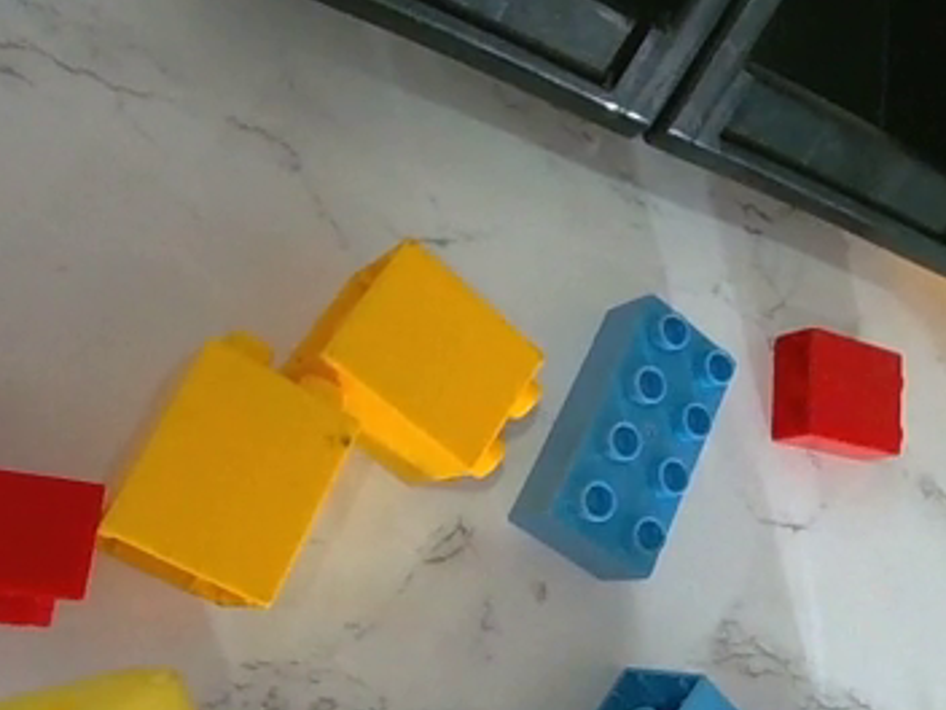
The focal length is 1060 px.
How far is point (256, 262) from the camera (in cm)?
22.4
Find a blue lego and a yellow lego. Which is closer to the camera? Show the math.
Blue lego: pixel (600, 498), depth ~ 24.2 cm
Yellow lego: pixel (428, 367), depth ~ 21.0 cm
Depths: 21.0 < 24.2
Closer: yellow lego
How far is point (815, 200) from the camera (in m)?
0.284
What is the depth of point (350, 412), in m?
0.211
